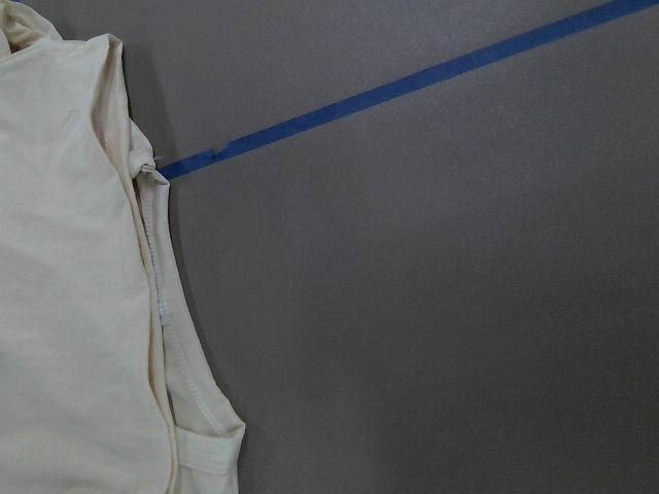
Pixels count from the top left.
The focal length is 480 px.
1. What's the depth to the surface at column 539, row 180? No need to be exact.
about 245 mm
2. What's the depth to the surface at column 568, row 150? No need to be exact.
about 244 mm
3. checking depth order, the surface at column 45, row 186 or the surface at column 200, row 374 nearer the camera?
the surface at column 200, row 374
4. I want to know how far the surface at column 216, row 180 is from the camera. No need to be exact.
about 290 mm
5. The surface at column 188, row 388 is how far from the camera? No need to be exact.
about 270 mm
